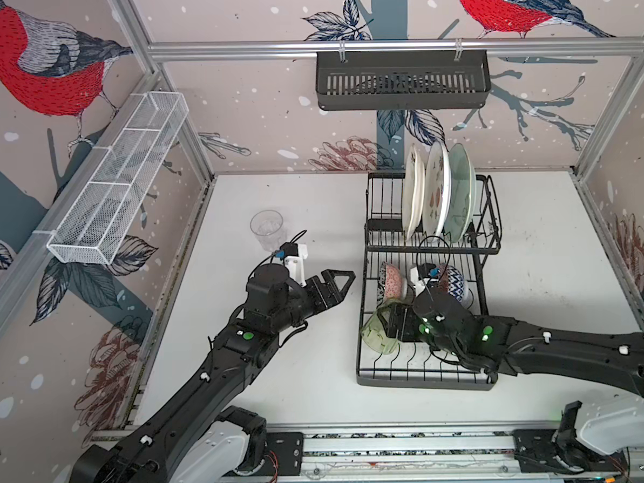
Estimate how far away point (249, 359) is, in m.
0.570
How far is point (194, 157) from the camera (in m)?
1.198
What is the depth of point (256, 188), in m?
1.209
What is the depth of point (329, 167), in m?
1.269
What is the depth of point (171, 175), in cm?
109.8
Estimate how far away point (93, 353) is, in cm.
78.5
